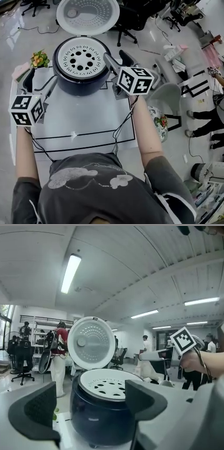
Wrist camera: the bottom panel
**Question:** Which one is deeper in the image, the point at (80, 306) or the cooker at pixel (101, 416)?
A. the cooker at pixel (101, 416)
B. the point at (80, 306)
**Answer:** B

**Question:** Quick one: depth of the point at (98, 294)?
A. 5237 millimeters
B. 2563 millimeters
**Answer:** B

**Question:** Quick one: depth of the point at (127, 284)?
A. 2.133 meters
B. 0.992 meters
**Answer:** A

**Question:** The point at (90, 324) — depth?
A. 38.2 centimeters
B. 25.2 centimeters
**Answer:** A

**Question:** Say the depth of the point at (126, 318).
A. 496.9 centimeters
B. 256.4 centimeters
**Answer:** A

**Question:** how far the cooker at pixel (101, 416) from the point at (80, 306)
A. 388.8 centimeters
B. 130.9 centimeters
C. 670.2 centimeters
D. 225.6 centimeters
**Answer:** A

